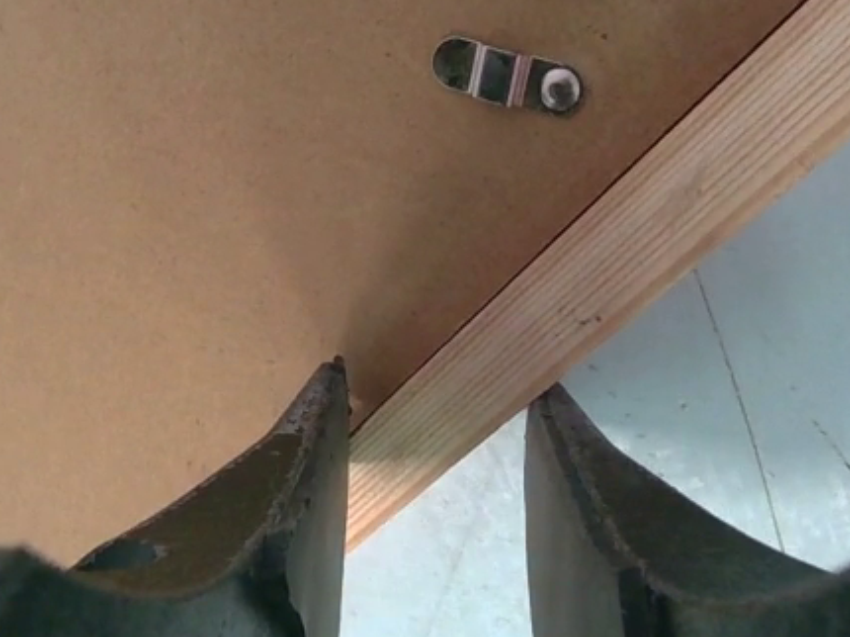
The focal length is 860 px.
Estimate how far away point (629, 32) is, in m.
0.121
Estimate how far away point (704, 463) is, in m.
0.145
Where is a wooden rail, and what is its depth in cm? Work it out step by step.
Pixel: (793, 103)
Edges: (708, 96), (785, 189)
Apparent size = √((785 − 708)² + (189 − 96)²) = 121 px
Actual size ≈ 1.6 cm
Depth = focal length × actual size / apparent size = 860 × 1.6 / 121 = 11.4 cm
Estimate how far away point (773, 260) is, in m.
0.130
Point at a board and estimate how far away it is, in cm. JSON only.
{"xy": [2, 123], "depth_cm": 17.3}
